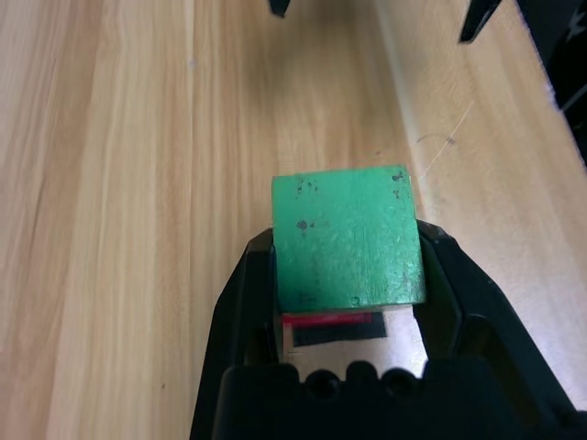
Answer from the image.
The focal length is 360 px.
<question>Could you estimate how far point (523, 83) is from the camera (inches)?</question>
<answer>9.0</answer>
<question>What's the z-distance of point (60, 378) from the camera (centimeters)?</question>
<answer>20.6</answer>
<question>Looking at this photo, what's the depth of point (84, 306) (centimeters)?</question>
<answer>21.9</answer>
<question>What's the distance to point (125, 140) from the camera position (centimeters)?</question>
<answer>25.7</answer>
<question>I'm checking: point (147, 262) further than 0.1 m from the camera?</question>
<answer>yep</answer>
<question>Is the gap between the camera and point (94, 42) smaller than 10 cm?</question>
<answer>nope</answer>
